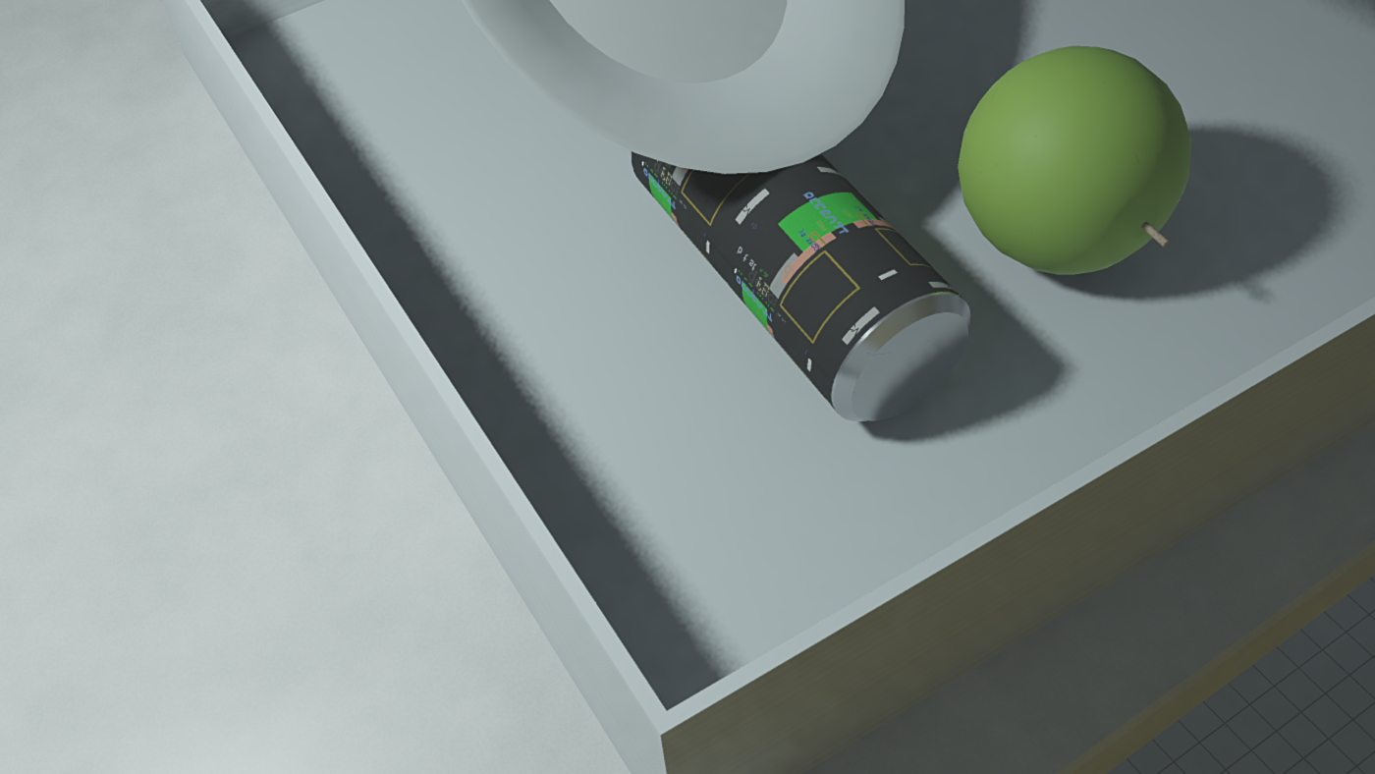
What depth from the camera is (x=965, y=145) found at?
0.498m

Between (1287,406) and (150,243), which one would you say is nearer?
(1287,406)

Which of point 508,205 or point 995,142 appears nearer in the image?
point 995,142

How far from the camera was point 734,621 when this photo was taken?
0.448 meters

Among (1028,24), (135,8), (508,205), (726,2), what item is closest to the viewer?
(726,2)

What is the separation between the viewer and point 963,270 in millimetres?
527

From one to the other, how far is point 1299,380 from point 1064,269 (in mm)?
99

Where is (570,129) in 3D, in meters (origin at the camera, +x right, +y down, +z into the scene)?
(-0.046, -0.100, 0.582)

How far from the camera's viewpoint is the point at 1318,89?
57.3 centimetres

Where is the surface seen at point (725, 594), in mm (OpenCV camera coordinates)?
(11, 63, 453)

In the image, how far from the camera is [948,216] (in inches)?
21.38

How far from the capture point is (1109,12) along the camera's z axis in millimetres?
607

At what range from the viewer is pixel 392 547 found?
1.553 feet

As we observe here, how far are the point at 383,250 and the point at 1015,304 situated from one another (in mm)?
227

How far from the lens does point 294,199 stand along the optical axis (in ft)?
1.679

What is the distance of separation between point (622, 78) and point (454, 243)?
0.104 m

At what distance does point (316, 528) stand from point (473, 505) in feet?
0.188
